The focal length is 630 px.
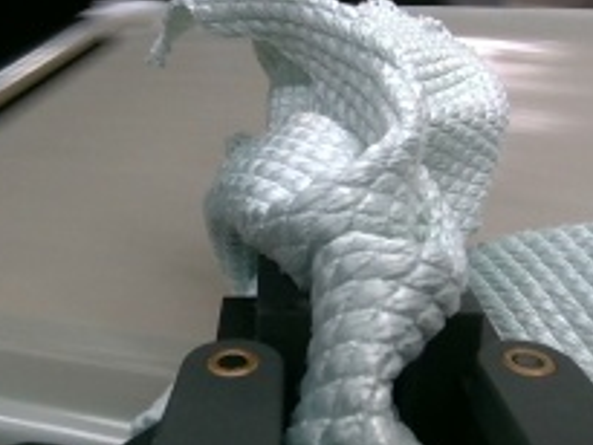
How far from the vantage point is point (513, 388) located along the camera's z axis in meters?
0.068

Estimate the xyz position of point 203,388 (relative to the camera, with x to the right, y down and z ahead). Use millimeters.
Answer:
(-10, 18, 69)

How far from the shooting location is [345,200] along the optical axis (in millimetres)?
83

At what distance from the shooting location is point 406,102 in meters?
0.088

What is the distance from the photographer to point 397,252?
3.19 inches

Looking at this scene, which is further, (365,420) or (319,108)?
(319,108)

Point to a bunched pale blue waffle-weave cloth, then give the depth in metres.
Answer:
[374,218], 0.084 metres

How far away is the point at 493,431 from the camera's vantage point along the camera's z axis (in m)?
0.067

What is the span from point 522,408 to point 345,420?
0.019 m

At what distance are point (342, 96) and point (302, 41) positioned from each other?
0.034ft

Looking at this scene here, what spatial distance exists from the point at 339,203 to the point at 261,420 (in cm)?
3.1

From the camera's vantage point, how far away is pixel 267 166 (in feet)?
0.295

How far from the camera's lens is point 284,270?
0.285 feet

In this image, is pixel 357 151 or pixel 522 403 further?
pixel 357 151

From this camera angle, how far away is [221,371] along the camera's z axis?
0.238 feet

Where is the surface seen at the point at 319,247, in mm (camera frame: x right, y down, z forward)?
(3, 3, 84)
